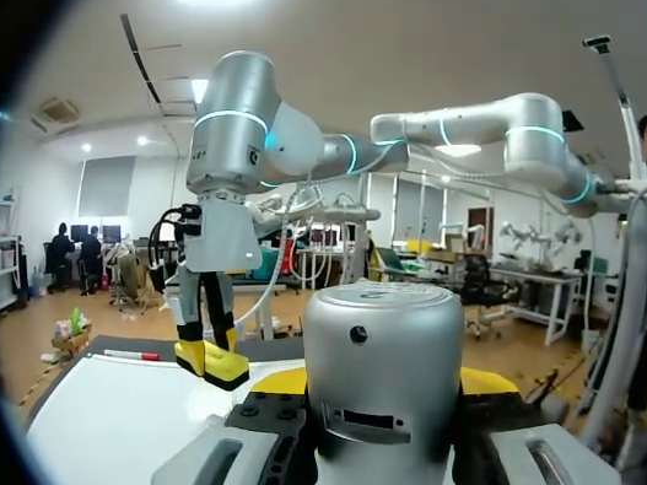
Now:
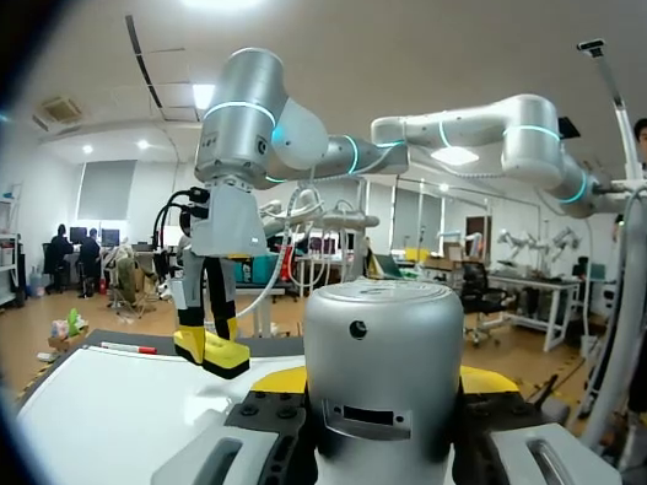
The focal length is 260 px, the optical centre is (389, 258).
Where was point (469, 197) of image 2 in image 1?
[471, 188]
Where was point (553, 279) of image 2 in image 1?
[555, 272]
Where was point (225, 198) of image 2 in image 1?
[217, 213]
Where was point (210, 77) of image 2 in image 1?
[207, 72]
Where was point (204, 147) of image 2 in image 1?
[194, 160]
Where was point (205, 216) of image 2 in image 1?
[198, 233]
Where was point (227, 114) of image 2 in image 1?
[217, 124]
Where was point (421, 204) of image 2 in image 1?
[423, 195]
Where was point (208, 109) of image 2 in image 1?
[198, 117]
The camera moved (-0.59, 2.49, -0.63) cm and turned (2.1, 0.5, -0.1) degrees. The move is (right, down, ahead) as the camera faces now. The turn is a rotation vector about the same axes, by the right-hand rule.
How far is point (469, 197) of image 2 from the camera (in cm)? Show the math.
Match in image 1: (471, 188)
Lens distortion: small
With the camera's turn undone = (471, 188) rotated by (-2.1, -0.5, 0.1) degrees = (468, 198)
Shift in x = 468 - 469 = -1 px, too small to triangulate
Depth by eye ≈ 489.9 cm
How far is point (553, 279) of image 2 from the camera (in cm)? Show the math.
Match in image 1: (555, 272)
Lens distortion: too large to triangulate
Depth by eye ≈ 269.9 cm
